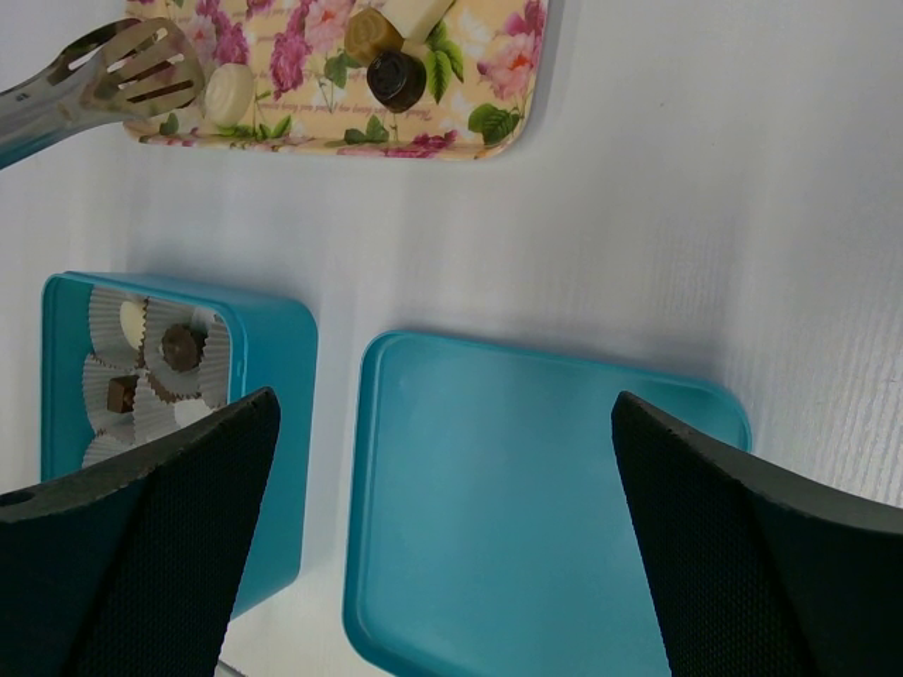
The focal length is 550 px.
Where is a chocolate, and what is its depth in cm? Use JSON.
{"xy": [397, 76], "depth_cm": 26.3}
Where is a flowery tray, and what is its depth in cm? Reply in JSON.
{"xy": [315, 106], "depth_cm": 30.5}
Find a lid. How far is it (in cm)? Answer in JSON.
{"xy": [497, 564], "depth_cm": 27.6}
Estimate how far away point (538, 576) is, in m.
0.265
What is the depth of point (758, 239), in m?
0.212
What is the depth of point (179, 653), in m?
0.098
